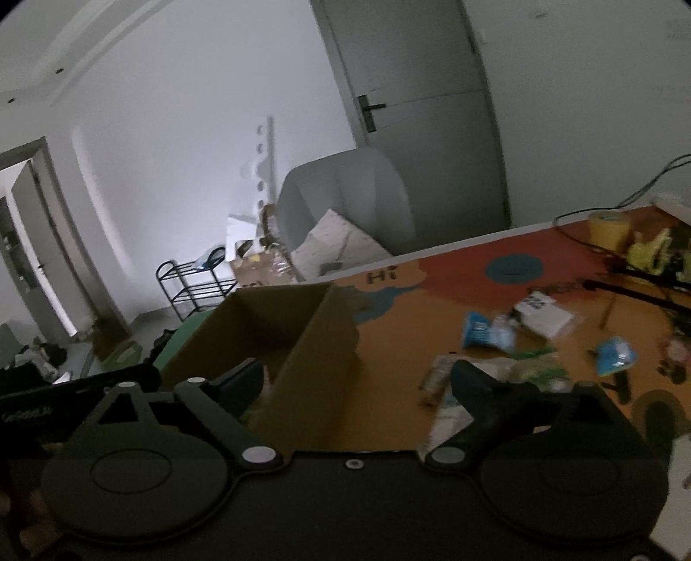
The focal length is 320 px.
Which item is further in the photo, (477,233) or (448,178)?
(477,233)

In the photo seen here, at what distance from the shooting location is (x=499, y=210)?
190.9 cm

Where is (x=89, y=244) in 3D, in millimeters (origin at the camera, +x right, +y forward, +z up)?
(-2208, 2018, 342)

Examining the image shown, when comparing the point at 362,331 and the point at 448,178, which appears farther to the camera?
the point at 448,178

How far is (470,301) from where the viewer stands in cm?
41.1

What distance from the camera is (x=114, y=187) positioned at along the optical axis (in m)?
1.902

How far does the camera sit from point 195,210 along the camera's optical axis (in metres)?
1.983

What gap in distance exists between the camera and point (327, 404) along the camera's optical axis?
0.285m

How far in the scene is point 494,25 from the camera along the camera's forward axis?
108.3 cm

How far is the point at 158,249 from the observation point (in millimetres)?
2143

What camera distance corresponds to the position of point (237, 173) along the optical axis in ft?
6.101

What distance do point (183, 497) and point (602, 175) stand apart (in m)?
1.229

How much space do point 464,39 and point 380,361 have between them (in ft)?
6.350

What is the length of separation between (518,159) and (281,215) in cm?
130.2

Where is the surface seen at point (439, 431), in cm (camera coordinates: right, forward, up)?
(6.9, 23.7, -11.9)

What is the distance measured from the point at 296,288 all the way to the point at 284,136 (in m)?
1.682

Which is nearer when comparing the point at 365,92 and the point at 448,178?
the point at 365,92
